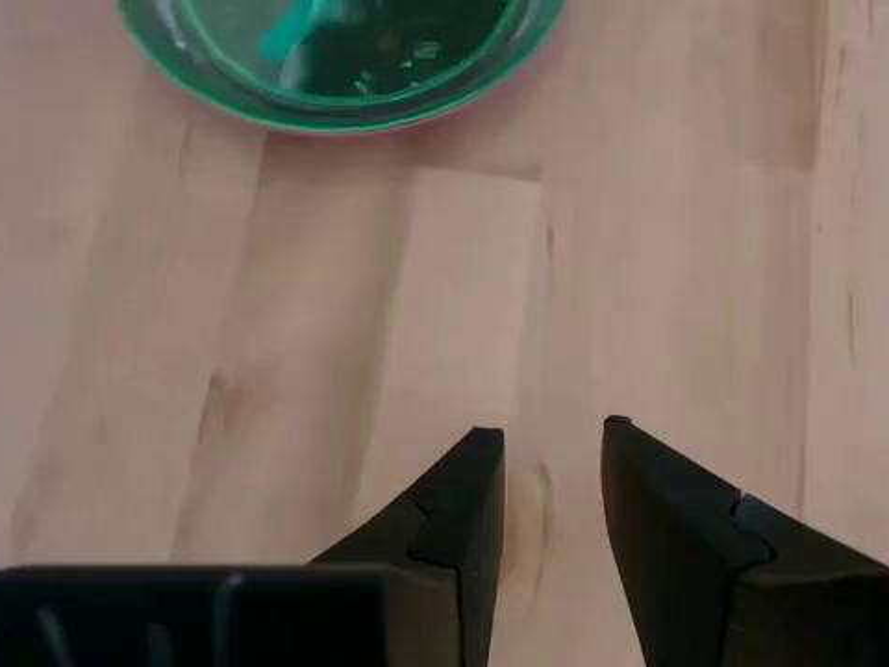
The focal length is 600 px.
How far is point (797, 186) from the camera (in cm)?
20.0
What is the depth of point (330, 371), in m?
0.179
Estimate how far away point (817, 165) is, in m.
0.202
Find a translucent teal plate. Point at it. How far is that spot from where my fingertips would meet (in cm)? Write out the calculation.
Where the fingertips would meet: pixel (561, 439), depth ≈ 10.9 cm
Translucent teal plate: pixel (352, 67), depth ≈ 19.8 cm
Ahead = object depth - fingertip depth = 19.8 - 10.9 = 8.9 cm
Right of the fingertips ≈ -6.0 cm
Down from the fingertips ≈ -10.7 cm
Straight-line distance = √(ahead² + right² + down²) = √(8.9² + (-6.0)² + (-10.7)²) = 15.2 cm
